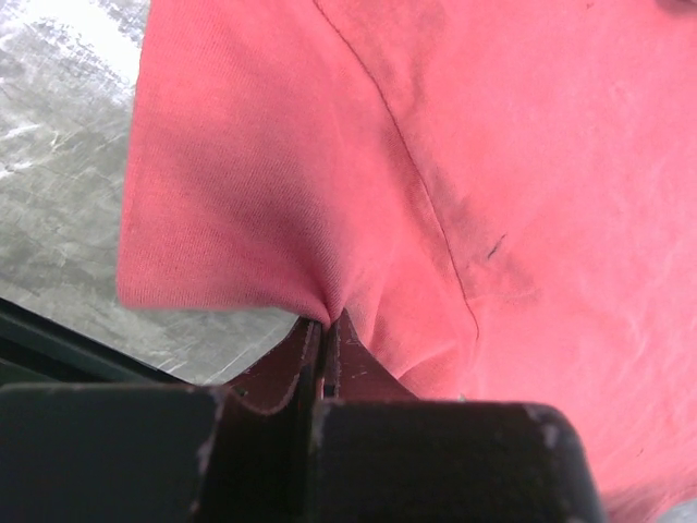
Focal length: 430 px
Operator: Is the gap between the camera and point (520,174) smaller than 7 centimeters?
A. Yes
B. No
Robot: B
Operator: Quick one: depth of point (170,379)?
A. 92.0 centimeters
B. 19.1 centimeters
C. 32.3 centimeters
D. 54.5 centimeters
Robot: B
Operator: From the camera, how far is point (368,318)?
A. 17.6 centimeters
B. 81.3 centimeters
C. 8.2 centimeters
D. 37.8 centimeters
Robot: A
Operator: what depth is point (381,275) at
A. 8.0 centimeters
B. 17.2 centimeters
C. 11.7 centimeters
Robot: B
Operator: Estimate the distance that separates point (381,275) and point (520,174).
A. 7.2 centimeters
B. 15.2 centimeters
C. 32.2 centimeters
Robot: A
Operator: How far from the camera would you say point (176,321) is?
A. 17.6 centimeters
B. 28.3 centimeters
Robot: A
